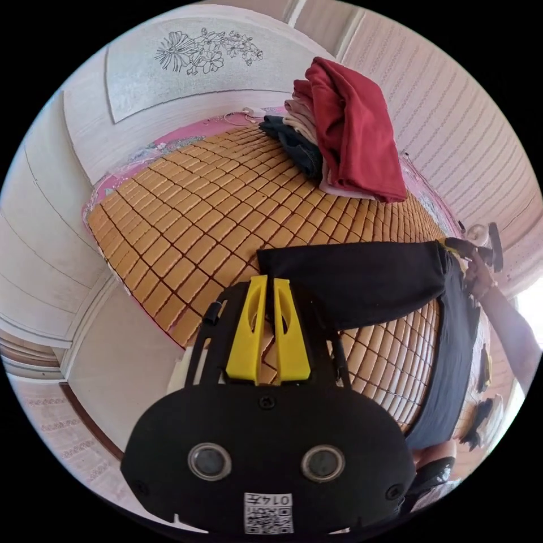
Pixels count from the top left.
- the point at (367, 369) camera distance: 16.4 centimetres.
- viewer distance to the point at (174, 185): 20.6 centimetres.
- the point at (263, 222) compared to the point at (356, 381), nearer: The point at (356, 381).
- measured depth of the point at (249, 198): 22.6 centimetres.
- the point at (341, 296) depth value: 19.0 centimetres.
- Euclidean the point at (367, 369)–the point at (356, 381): 2.3 centimetres.
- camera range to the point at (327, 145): 19.3 centimetres.
